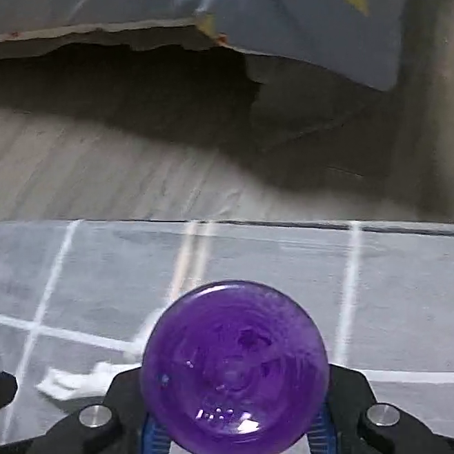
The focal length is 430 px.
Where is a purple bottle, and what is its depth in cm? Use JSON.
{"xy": [262, 388], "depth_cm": 7.8}
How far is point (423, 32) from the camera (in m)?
0.80
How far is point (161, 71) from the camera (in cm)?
84.4
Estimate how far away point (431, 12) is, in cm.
83.9
